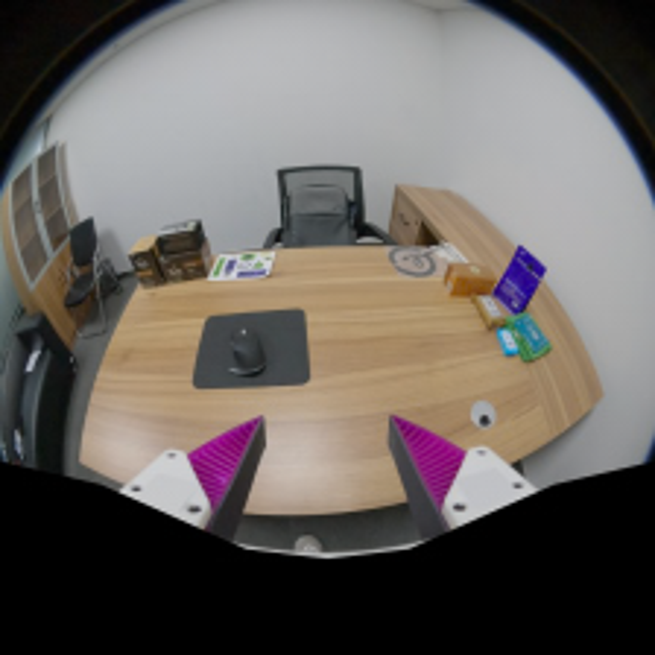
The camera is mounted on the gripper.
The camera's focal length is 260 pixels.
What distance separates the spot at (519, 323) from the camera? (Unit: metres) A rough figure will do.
0.58 metres from the camera.
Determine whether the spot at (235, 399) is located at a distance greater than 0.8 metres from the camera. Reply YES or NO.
NO
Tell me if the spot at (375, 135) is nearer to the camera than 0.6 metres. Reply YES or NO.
NO
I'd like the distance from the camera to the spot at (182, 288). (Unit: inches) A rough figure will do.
Looks like 27 inches.
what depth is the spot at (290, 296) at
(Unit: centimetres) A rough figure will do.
Roughly 67 centimetres.
